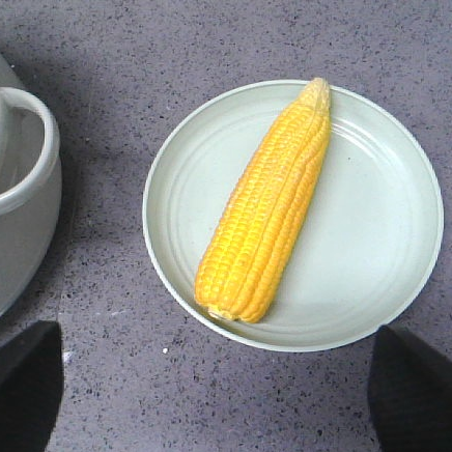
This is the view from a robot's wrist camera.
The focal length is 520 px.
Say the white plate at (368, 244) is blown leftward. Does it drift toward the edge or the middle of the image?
the middle
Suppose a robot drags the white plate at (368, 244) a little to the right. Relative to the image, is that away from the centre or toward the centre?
away from the centre
